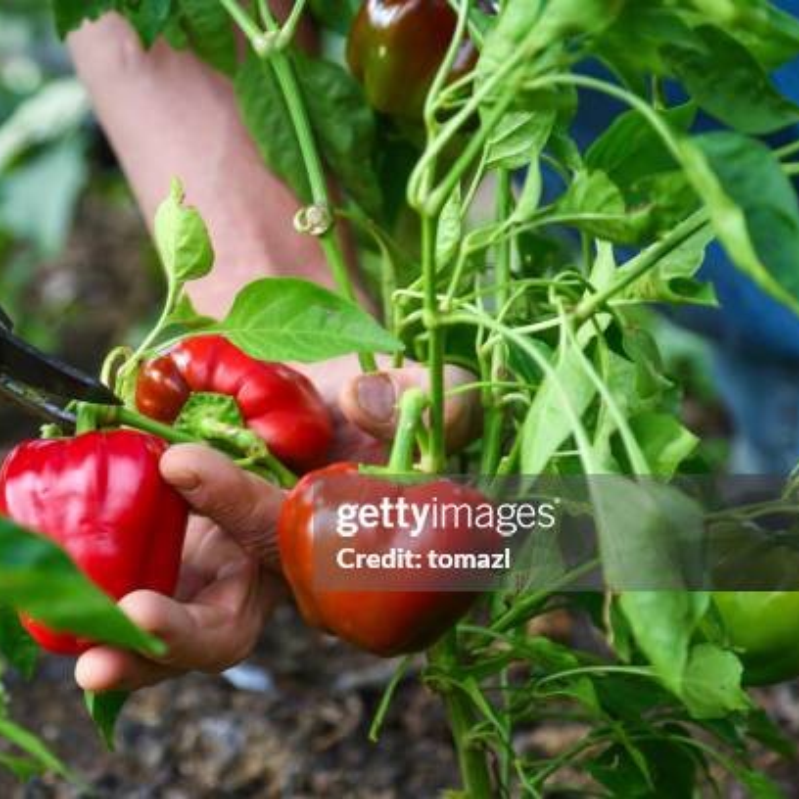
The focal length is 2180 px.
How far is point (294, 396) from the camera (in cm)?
88.5
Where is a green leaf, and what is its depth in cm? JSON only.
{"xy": [2, 572], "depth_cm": 55.8}
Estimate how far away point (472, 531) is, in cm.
74.3
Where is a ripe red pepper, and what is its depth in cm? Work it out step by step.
Pixel: (98, 514)
Edge pixels: (42, 439), (167, 594)
Size in the image = √((167 − 42)² + (594 − 439)²) = 199 px
True size ≈ 7.3 cm
Distance = focal length × true size / size in the image = 2180 × 7.3 / 199 = 80.0 cm
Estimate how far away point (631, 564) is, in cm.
65.2
